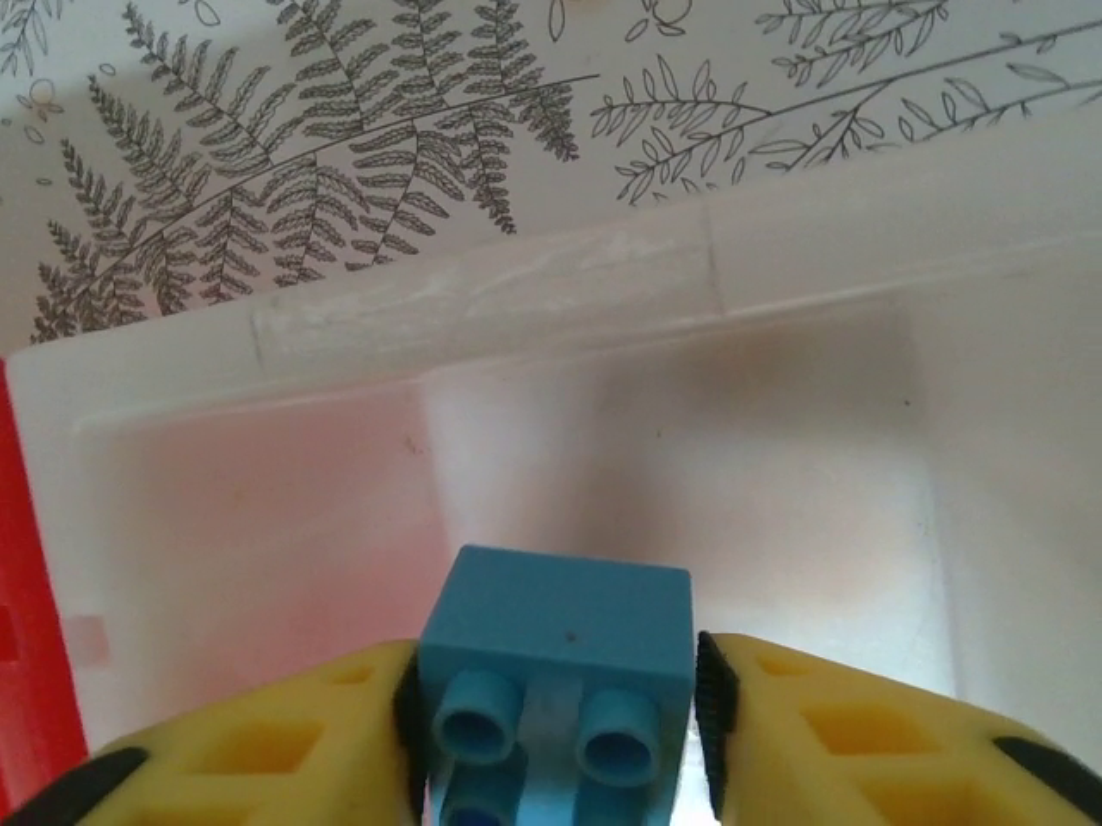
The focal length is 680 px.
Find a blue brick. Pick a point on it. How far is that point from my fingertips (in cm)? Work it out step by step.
Where the fingertips would meet: at (564, 668), depth ≈ 9.3 cm
Blue brick: at (555, 628), depth ≈ 8.4 cm
Forward = object depth - fingertip depth = 8.4 - 9.3 = -0.9 cm
Right of the fingertips ≈ -0.1 cm
Down from the fingertips ≈ -0.9 cm
Total distance = √(forward² + right² + down²) = √((-0.9)² + (-0.1)² + (-0.9)²) = 1.3 cm
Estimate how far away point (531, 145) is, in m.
0.136
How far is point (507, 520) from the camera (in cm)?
14.3
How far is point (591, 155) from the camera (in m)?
0.133
